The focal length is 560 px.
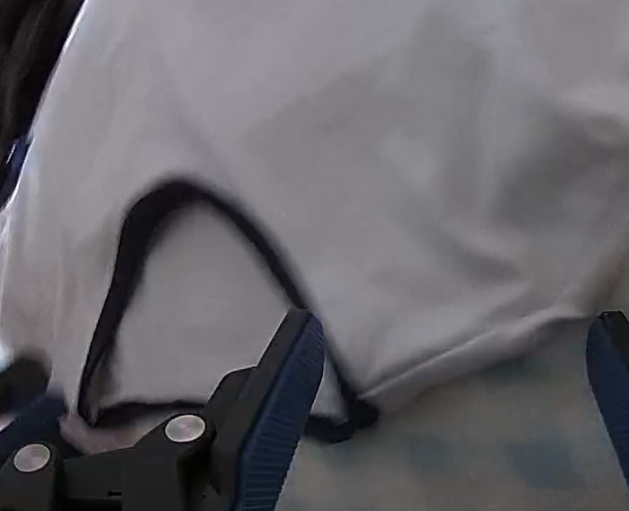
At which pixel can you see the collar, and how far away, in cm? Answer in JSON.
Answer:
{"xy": [201, 296], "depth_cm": 19.8}

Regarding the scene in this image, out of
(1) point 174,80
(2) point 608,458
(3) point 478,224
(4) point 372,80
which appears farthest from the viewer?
(1) point 174,80

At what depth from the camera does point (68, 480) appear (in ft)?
0.261

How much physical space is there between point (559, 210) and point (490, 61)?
0.149 feet

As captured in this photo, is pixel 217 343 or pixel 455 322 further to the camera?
pixel 217 343

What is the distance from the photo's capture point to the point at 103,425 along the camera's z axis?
219 mm

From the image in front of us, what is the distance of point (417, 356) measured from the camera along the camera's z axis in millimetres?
137

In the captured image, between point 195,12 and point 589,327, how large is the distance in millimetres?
244

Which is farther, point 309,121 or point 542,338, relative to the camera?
point 309,121

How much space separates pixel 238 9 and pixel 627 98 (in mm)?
182

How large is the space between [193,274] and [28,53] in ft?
1.193

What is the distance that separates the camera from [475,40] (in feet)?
0.451

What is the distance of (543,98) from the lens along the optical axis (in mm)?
121

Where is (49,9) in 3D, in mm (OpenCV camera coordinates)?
(-265, -215, 448)

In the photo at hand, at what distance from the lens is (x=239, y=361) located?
17.8 centimetres

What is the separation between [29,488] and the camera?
71 mm

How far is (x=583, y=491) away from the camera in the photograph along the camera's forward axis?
0.105m

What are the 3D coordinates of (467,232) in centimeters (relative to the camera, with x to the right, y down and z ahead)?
(3.7, -0.5, 13.2)
